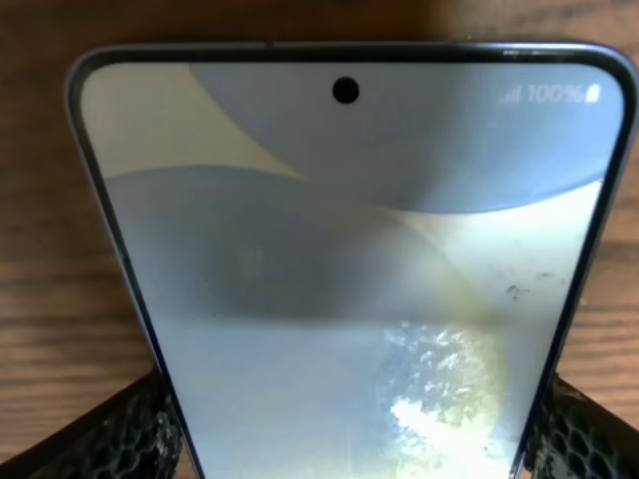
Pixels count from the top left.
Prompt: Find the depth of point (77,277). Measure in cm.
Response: approx. 8.6 cm

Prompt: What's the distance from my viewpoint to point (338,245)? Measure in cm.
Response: approx. 6.5 cm

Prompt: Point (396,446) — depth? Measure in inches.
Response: approx. 3.4 in

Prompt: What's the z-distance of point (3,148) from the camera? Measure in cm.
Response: approx. 7.3 cm

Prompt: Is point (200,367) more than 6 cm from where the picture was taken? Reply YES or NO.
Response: YES

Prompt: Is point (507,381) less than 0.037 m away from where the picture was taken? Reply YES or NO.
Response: NO

